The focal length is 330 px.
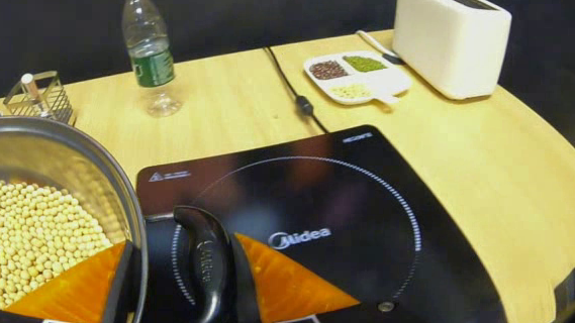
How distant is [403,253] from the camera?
0.244 meters

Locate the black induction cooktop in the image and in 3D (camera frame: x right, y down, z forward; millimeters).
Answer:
(334, 224), at (43, 61, 271)

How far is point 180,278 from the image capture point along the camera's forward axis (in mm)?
211

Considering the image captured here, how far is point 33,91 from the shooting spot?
1.028 feet

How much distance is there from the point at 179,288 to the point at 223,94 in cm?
40.2

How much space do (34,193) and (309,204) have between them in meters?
0.231

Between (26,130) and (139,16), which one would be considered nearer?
(26,130)

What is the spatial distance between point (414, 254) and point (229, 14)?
641 mm

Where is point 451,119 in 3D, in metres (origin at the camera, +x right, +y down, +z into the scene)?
(0.266, -0.056, 0.462)

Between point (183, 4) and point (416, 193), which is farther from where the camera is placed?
point (183, 4)

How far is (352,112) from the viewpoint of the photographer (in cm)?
48.3

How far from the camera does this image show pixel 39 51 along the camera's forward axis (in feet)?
1.702

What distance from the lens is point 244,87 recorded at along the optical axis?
0.544 meters

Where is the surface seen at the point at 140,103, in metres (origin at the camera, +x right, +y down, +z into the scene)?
(-0.255, -0.113, 0.512)

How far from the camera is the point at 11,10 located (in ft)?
1.368

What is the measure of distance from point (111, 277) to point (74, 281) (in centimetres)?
1.4

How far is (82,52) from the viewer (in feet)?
1.868

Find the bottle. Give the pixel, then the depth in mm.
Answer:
[149,48], 397 mm

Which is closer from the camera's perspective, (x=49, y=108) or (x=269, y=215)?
(x=269, y=215)
